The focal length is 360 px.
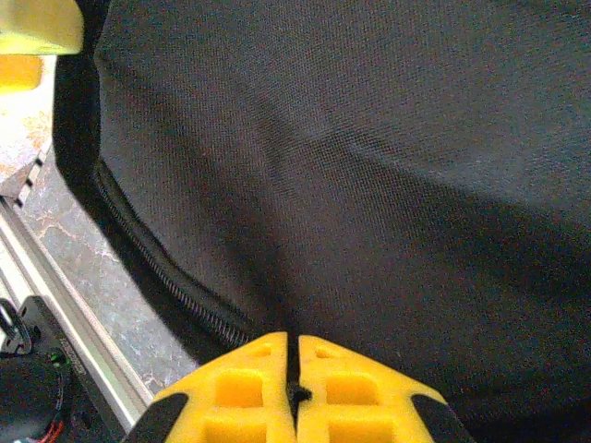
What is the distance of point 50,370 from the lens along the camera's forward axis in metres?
0.295

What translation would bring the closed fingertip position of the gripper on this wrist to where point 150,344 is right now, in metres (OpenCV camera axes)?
(-0.114, 0.061, 0.180)

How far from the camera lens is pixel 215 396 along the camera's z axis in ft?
0.214

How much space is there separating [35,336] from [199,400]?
1.207ft

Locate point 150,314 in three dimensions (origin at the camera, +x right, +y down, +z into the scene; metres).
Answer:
(-0.115, 0.075, 0.279)

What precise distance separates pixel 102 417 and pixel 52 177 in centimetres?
26.6

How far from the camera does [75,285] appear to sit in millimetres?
337

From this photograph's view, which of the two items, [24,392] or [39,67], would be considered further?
[24,392]

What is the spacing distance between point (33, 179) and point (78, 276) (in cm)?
19.4

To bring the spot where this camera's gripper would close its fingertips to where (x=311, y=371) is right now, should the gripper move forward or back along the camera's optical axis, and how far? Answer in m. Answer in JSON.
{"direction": "back", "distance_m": 0.022}

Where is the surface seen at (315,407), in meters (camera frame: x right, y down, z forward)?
(0.003, 0.032, 0.060)

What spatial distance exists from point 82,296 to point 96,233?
0.058 metres

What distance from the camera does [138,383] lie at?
0.272m

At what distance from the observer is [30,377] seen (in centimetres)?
28.0

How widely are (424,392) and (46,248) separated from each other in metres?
0.423

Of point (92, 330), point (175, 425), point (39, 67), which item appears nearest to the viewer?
point (175, 425)

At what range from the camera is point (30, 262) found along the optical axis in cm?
38.5

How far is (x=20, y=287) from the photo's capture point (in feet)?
1.247

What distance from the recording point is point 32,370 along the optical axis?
28.6cm

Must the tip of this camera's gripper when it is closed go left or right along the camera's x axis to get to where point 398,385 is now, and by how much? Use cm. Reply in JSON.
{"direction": "right", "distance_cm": 1.8}

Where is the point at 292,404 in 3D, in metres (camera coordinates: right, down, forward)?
(-0.001, 0.032, 0.062)

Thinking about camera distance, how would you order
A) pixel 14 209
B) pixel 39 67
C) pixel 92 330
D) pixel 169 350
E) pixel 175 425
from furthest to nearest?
pixel 14 209 > pixel 92 330 > pixel 169 350 > pixel 39 67 > pixel 175 425

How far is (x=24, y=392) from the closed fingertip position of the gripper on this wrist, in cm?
29.1

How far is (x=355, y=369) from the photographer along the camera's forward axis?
0.072 m

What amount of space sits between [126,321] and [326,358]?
26.3 centimetres

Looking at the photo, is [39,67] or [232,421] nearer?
[232,421]

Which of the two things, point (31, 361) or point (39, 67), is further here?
point (31, 361)
